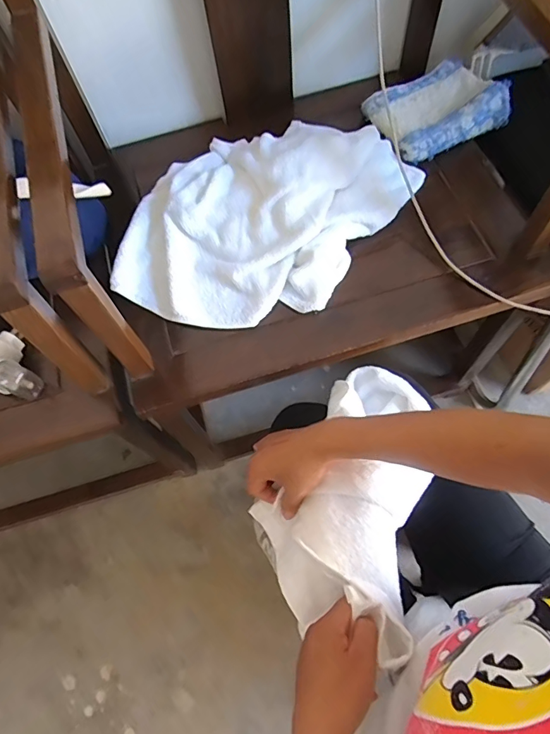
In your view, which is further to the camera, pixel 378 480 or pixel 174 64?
pixel 174 64

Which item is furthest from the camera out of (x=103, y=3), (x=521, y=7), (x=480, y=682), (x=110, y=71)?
(x=110, y=71)

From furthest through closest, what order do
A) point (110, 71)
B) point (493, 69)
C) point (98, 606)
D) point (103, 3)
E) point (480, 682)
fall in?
point (98, 606) → point (493, 69) → point (110, 71) → point (103, 3) → point (480, 682)

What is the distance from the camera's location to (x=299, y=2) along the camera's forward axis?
0.633 meters

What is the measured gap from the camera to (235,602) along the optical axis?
0.839m

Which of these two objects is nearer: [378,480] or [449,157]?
[378,480]

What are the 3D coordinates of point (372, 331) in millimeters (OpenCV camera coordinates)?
(126, -46, 574)

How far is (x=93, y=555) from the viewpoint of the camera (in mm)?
895

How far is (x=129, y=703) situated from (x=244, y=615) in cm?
25.3

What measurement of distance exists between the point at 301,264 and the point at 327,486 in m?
0.286

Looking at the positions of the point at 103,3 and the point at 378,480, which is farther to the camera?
the point at 103,3

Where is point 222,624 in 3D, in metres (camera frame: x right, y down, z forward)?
(-0.098, 0.480, 0.822)

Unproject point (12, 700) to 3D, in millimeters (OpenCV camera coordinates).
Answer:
(-478, 606, 803)

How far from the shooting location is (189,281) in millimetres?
602

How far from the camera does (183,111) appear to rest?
2.342 feet

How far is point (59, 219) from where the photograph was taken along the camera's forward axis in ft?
1.275

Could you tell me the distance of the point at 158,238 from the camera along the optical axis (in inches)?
25.45

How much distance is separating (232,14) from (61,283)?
0.474 meters

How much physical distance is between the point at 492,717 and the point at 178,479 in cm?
79.2

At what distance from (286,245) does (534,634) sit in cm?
47.5

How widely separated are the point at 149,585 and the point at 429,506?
1.944ft

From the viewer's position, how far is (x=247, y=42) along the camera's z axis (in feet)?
2.060

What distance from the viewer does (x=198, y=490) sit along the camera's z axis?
939 mm
